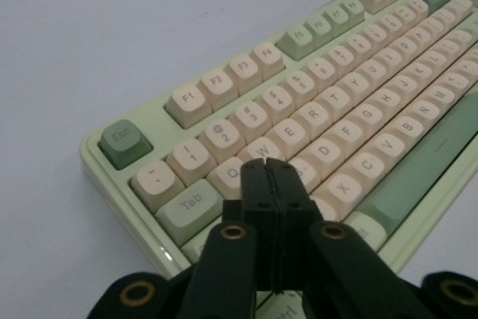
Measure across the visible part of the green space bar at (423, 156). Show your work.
True size ~ 1.7 cm
Opposite edges: (414, 148), (441, 173)
Size in pixels = sqrt((441 - 414)**2 + (173 - 148)**2) = 37 px
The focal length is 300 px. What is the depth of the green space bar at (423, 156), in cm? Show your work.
Depth = focal length * true size / size in pixels = 300 * 1.7 / 37 = 13.8 cm
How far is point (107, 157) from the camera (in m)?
0.140
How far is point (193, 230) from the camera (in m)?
0.123
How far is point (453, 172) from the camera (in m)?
0.150
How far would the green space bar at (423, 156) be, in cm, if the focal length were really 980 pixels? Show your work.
Depth = focal length * true size / size in pixels = 980 * 1.7 / 37 = 45.0 cm
